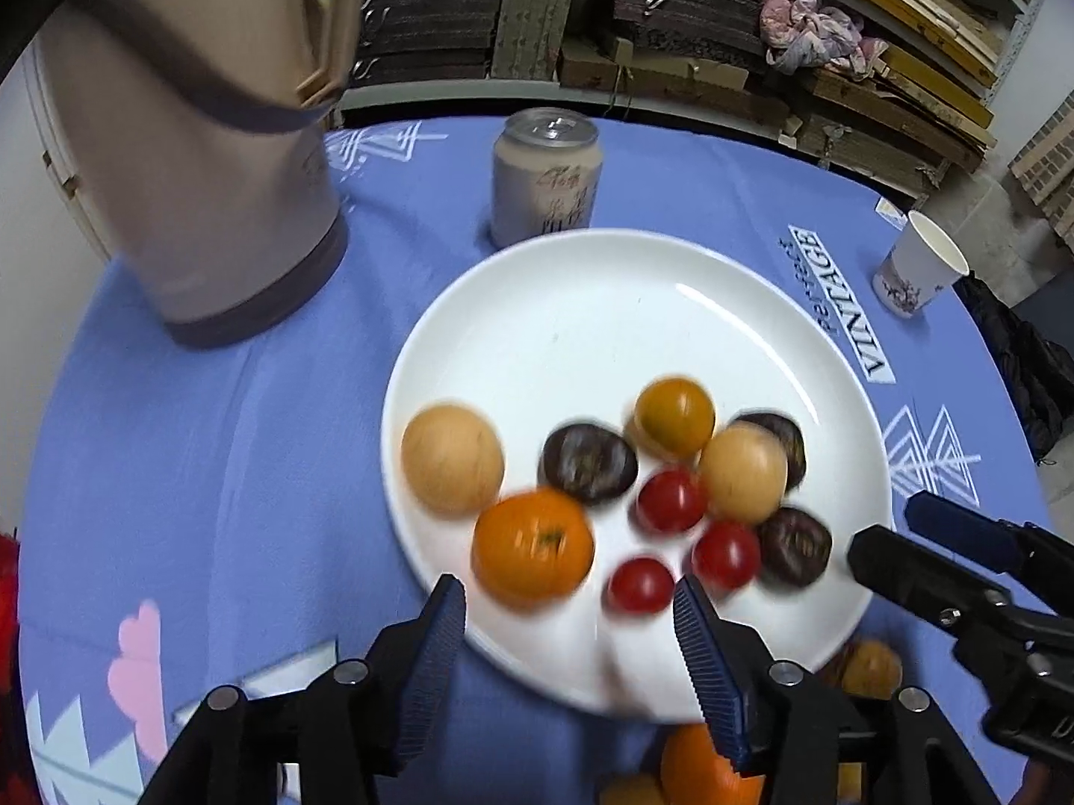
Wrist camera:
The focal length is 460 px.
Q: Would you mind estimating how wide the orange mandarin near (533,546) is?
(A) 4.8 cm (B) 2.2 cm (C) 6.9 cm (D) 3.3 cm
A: A
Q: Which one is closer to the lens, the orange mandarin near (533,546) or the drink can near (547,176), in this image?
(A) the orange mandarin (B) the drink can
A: A
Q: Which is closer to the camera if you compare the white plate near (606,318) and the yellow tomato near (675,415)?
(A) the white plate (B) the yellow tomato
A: B
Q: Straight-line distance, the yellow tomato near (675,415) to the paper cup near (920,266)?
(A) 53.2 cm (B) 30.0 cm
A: B
